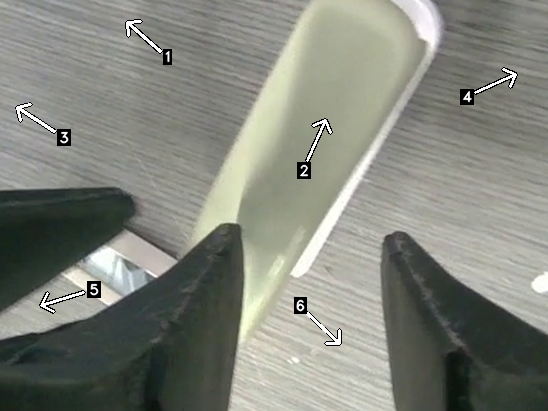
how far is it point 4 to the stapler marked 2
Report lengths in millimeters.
approx. 56 mm
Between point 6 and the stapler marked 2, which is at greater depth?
point 6
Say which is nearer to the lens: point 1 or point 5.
point 1
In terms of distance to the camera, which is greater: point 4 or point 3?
point 3
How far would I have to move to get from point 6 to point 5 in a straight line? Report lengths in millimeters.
approx. 153 mm
